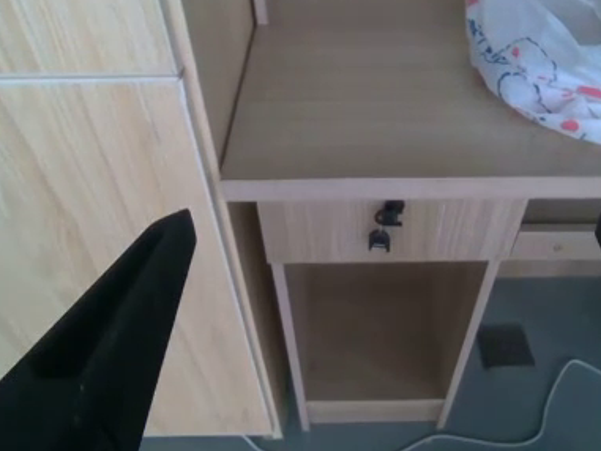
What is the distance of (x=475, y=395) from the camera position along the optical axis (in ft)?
3.494

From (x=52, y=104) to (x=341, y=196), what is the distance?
0.271 meters

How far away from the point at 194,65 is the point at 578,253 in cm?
47.9

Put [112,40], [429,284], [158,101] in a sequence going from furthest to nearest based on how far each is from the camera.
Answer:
[429,284] > [158,101] > [112,40]

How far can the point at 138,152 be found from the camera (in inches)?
19.78

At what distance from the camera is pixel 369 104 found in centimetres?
59.1

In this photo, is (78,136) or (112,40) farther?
(78,136)

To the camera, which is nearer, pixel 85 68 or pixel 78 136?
pixel 85 68

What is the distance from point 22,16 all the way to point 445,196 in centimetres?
39.2

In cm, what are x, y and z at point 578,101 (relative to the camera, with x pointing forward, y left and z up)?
(51.0, -28.4, 12.6)

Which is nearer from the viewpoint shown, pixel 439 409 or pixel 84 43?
pixel 84 43

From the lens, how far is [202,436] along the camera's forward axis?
0.979m

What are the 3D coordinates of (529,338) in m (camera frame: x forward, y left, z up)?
(1.140, -0.528, -0.263)

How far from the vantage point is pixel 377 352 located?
3.348 ft

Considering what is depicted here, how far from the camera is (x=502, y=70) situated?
54.8 centimetres

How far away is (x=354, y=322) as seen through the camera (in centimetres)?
106.4

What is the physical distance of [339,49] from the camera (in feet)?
2.213

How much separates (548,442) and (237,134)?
887mm

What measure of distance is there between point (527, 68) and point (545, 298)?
84.3 centimetres

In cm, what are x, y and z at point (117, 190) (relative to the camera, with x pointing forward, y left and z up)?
(53.8, 18.2, 3.4)

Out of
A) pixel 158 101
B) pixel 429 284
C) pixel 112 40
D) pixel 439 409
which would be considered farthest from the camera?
pixel 429 284

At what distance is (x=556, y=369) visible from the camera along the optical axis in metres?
1.085

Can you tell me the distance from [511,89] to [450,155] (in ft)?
0.338
